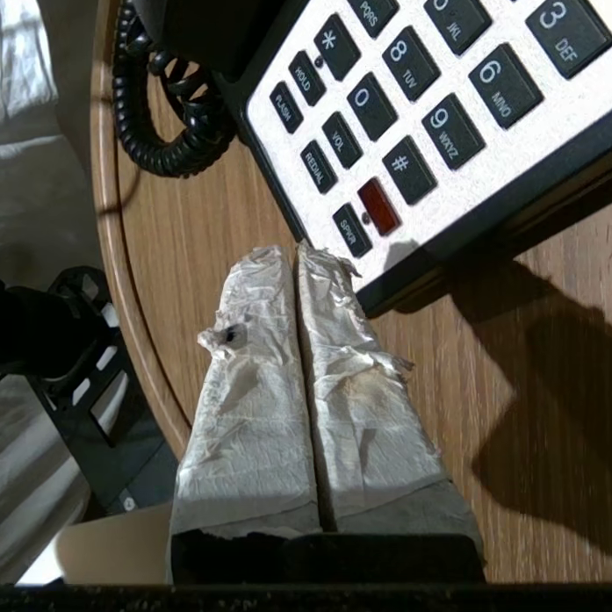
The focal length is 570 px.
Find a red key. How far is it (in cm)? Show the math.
Location: (378, 205)
Opposite edges: (365, 184), (392, 231)
Span in pixels = sqrt((392 - 365)^2 + (231 - 184)^2) = 54 px
True span: about 1.5 cm
Depth = focal length * true span / span in pixels = 570 * 1.5 / 54 = 15.8 cm
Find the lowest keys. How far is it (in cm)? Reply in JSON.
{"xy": [319, 168], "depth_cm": 16.9}
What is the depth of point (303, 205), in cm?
18.0
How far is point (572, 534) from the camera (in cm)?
16.2
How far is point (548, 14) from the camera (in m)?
0.106
